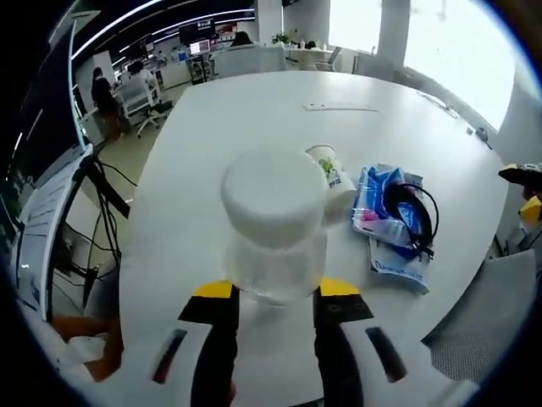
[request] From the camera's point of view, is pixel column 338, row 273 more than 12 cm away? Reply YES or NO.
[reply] YES
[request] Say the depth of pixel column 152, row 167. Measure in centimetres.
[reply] 32.6 cm
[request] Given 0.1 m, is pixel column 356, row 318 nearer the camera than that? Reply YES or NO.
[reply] YES
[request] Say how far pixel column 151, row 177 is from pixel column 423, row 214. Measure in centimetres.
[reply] 51.7 cm
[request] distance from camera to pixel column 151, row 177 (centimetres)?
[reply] 30.7 cm
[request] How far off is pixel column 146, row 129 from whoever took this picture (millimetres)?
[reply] 2158 mm
